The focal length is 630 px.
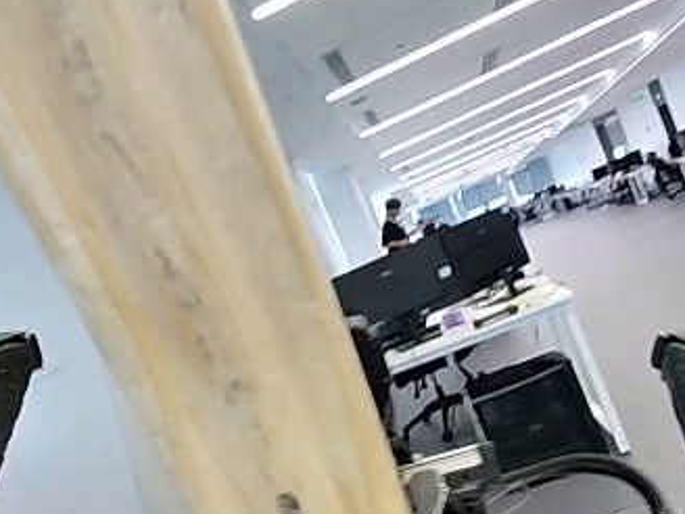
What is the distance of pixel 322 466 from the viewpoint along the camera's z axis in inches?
7.95

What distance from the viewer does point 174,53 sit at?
0.609ft

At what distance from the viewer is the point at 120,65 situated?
0.577 feet

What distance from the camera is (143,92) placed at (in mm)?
184

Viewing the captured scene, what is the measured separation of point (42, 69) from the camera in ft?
0.56

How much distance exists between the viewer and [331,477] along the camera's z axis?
202 mm

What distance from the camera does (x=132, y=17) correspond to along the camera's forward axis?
173 mm

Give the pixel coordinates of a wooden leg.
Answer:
(172,230)
